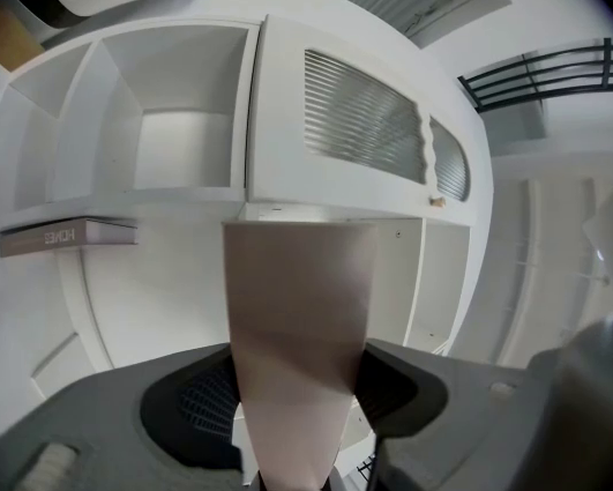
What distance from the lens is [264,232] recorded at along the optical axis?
0.064 meters

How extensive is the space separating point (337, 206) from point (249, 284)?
0.173 m

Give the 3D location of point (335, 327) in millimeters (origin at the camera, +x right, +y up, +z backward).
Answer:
(13, -35, -70)

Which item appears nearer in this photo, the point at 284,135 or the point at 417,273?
the point at 284,135

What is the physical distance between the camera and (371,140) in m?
0.234

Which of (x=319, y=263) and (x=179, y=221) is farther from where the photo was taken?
(x=179, y=221)

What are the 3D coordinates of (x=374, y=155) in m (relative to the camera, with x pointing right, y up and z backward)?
(0.101, 0.135, -0.237)

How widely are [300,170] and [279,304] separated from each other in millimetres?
160

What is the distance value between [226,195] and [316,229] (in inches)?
5.73

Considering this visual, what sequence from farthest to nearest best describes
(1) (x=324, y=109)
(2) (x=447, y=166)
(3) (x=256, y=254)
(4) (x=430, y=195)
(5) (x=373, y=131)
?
(2) (x=447, y=166)
(4) (x=430, y=195)
(5) (x=373, y=131)
(1) (x=324, y=109)
(3) (x=256, y=254)

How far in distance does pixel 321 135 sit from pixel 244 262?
0.200 m

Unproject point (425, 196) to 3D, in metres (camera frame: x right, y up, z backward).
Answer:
(0.224, 0.094, -0.290)

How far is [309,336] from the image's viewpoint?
2.72 inches

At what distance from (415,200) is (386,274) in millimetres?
190

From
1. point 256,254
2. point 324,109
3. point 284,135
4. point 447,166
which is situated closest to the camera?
point 256,254

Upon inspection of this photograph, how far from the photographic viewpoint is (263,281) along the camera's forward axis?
66mm

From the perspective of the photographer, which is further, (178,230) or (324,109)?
(178,230)

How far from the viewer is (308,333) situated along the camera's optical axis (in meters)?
0.069

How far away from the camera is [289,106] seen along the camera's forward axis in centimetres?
17.4

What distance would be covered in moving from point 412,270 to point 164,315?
0.600 meters

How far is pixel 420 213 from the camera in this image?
286mm

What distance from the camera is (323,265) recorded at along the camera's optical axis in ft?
0.221

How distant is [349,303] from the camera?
0.228ft
